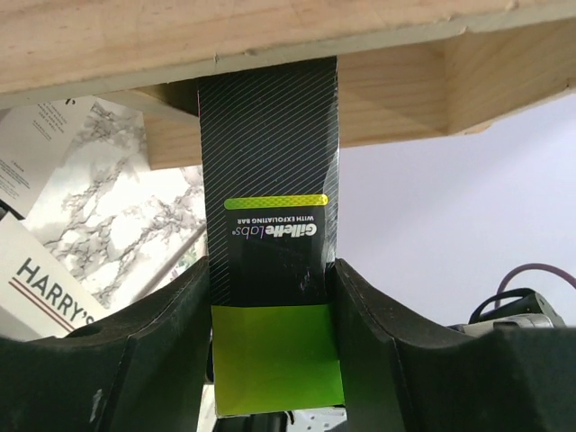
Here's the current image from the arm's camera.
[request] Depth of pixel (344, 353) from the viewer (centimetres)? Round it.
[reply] It's roughly 10 cm from the lens.
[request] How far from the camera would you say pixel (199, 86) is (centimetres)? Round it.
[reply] Around 13 cm.
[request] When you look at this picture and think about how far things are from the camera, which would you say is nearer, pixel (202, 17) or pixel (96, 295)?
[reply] I'd say pixel (202, 17).
